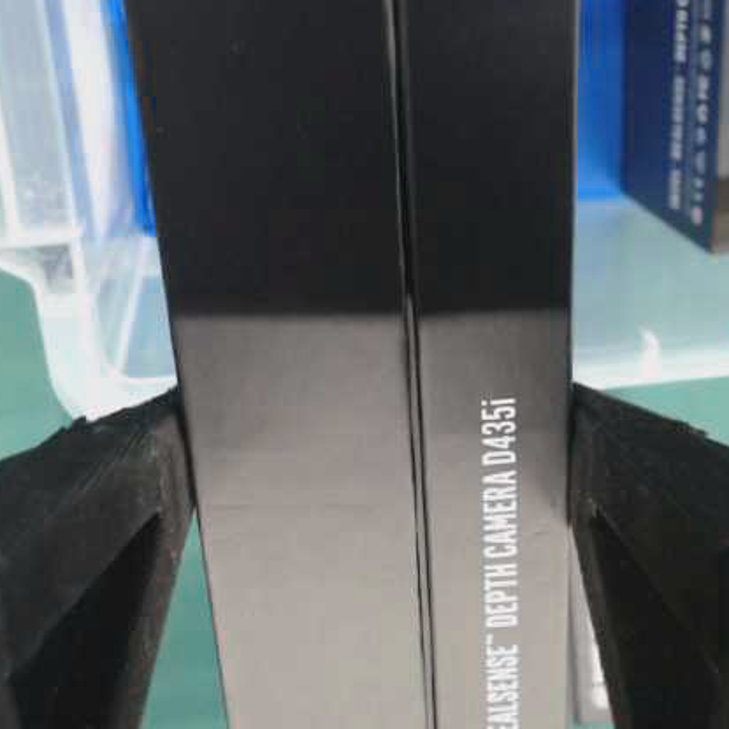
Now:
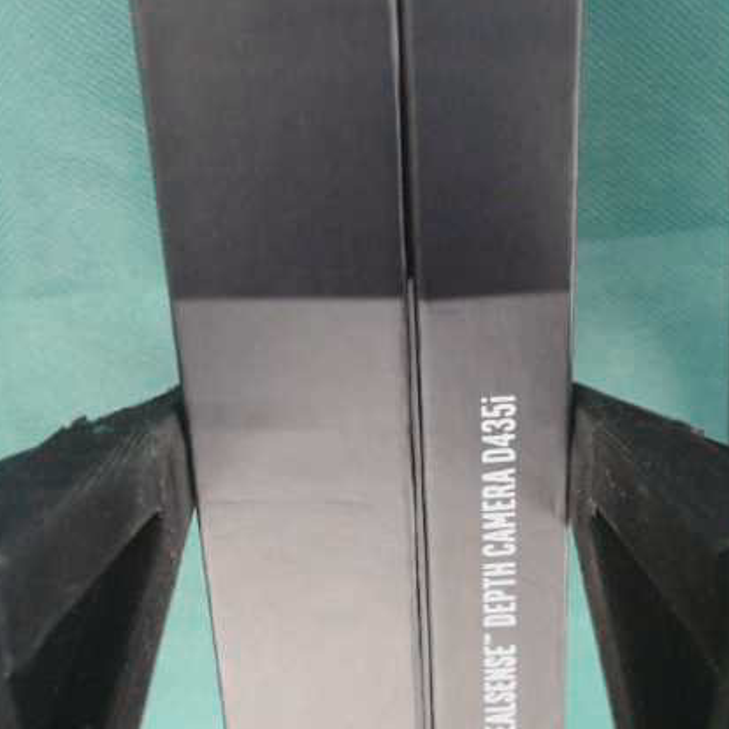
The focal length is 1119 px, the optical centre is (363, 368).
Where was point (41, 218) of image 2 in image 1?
hidden
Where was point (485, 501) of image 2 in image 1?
moved
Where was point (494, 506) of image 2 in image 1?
moved
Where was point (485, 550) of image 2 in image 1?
moved
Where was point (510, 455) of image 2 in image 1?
moved
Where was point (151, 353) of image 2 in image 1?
hidden
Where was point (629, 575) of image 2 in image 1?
on the gripper
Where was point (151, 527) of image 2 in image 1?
on the gripper
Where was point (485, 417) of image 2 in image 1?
moved
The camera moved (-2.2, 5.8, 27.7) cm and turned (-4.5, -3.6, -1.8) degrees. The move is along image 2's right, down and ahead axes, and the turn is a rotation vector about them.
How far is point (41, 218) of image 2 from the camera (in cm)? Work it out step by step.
Match in image 1: hidden, so can't triangulate
Depth ≈ 22.8 cm
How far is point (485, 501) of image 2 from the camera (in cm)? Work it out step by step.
Match in image 1: it moved, so can't triangulate
Depth ≈ 15.2 cm
